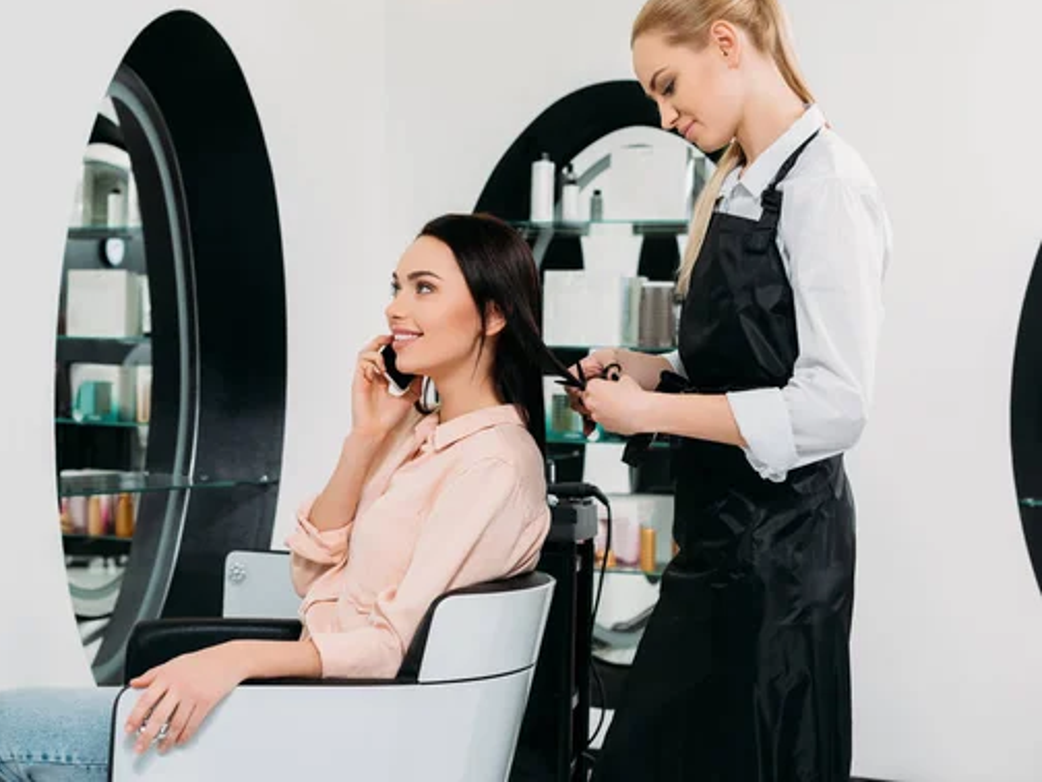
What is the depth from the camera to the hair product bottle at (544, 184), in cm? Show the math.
Edge pixels: (544, 152), (542, 224)
Physical size across the line of sight ≈ 19.8 cm
Size in the image = sqrt((544 - 542)^2 + (224 - 152)^2) = 72 px
Focal length ≈ 1320 px
Distance = focal length * physical size / size in the image = 1320 * 19.8 / 72 = 363.0 cm
